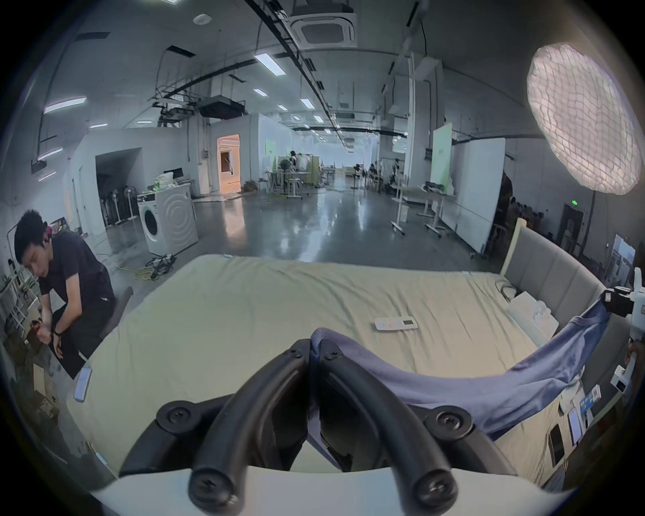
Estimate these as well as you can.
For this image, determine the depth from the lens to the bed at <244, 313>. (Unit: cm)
64.7 cm.

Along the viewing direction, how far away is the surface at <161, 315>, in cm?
57.2 cm.

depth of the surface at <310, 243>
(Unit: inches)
97.1 in.

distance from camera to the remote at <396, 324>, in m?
0.613 m.

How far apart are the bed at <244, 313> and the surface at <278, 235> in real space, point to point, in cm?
217.3 cm.

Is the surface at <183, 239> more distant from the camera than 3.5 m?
No.

